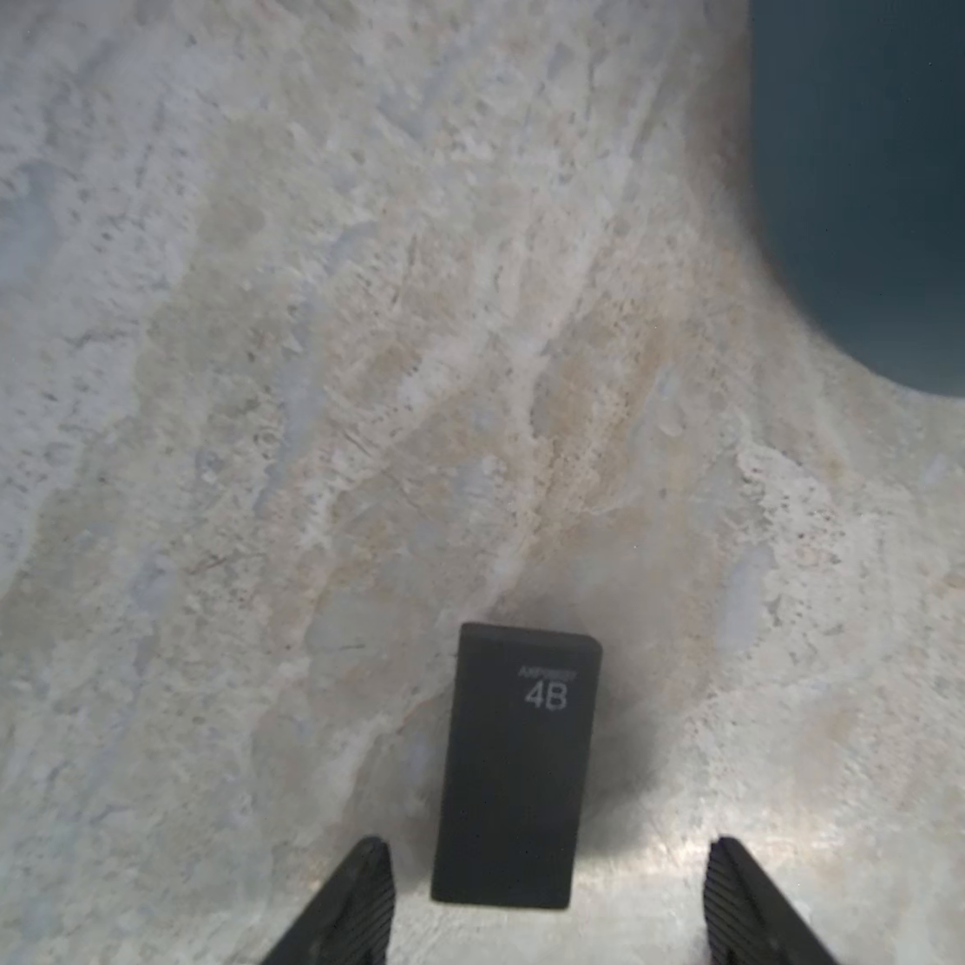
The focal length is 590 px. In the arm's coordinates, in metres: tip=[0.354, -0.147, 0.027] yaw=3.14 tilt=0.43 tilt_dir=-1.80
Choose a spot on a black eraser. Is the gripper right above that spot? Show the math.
Black eraser: at (514, 767)
Spot straight below the gripper: (550, 839)
Gap right in the image ~ -0.007 m
Gap up in the image ~ 0.012 m
Image right, in the arm's axes = (cos(yaw), sin(yaw)) = (cos(3.14), sin(3.14)) = (-1.000, 0.002)
Image up, in the arm's axes = (-sin(yaw), cos(yaw)) = (-0.002, -1.000)
Move = gap right * image right + gap up * image up = -0.007 * (-1.000, 0.002) + 0.012 * (-0.002, -1.000) = (0.007, -0.012) m
Target = tip + move = (0.354, -0.147) + (0.007, -0.012) = (0.361, -0.159) m
Length of the move = sqrt(0.007**2 + (-0.012)**2) = 0.014 m
Lined up (within 0.02 m)? 0.014 < 0.02, so yes
